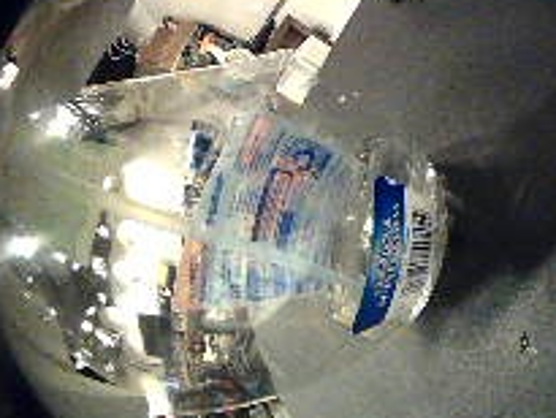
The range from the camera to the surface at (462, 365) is 62 millimetres.
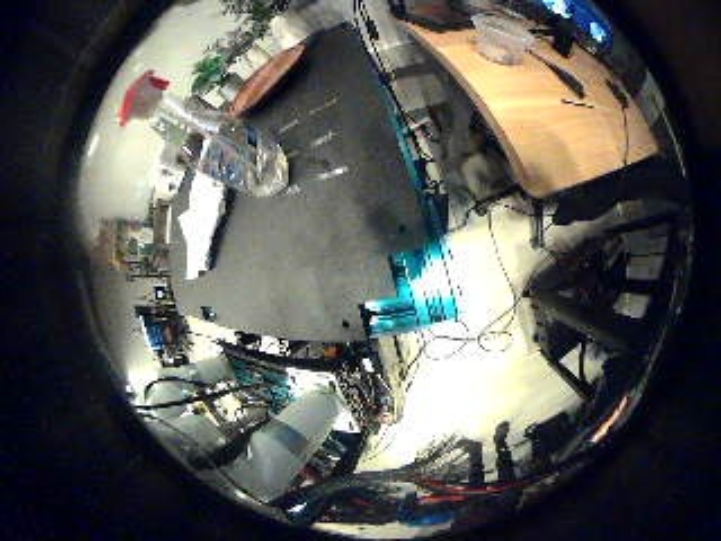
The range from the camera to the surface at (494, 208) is 779 millimetres.
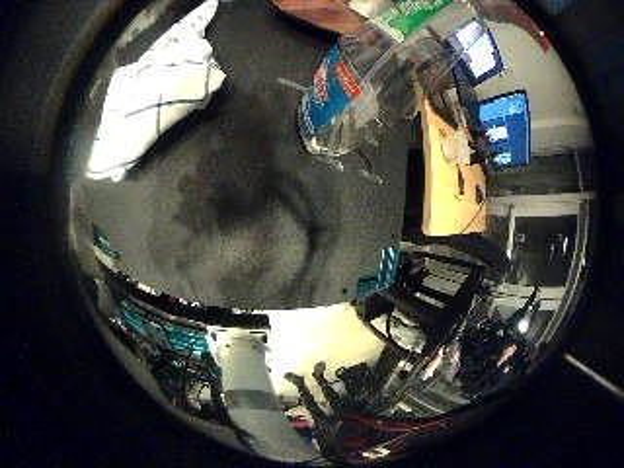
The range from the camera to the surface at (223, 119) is 138 millimetres.
